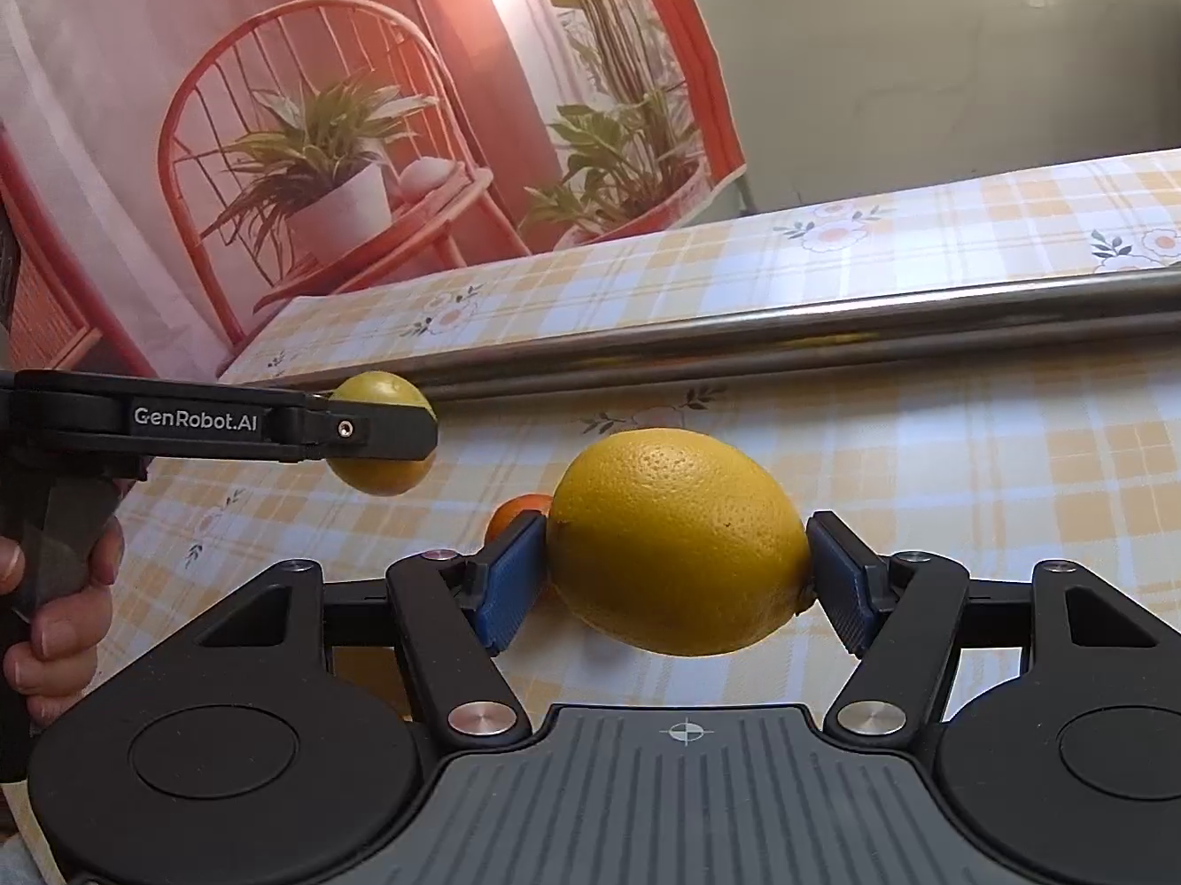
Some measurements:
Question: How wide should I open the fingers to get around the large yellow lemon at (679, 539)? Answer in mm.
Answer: roughly 51 mm

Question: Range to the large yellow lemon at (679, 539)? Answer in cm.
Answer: roughly 11.8 cm

